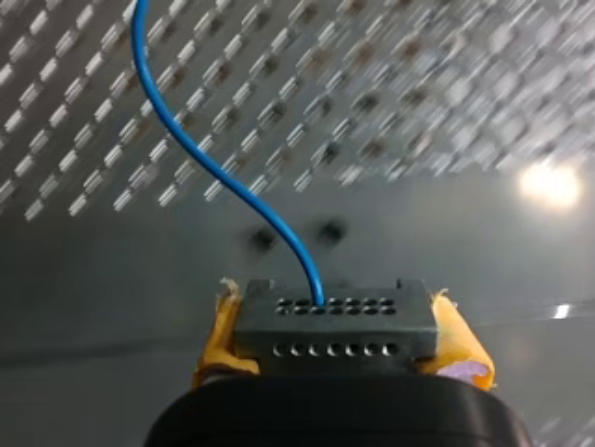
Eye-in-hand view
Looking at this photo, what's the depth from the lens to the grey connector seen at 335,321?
approx. 11.1 centimetres
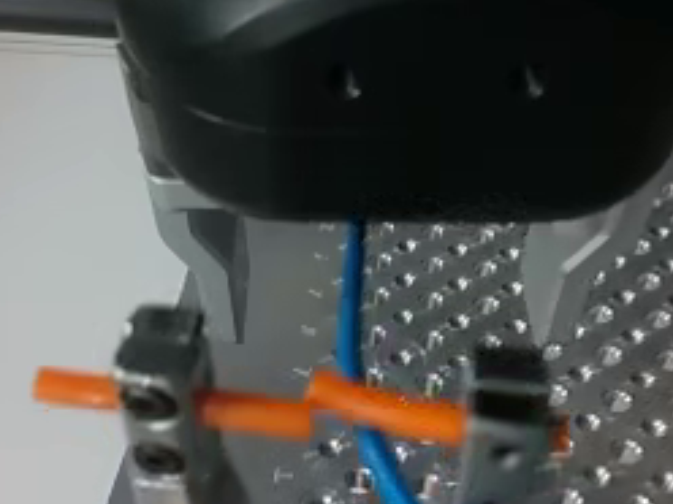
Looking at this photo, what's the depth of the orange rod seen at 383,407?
approx. 6.3 centimetres
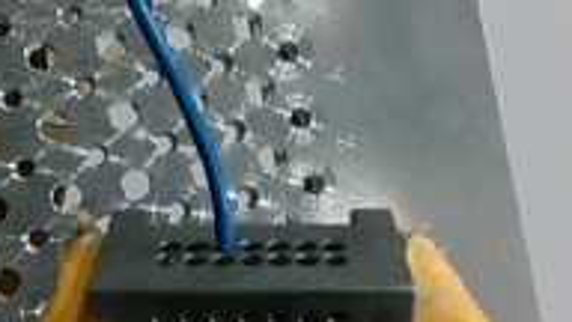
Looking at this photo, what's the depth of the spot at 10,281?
approx. 24.3 centimetres
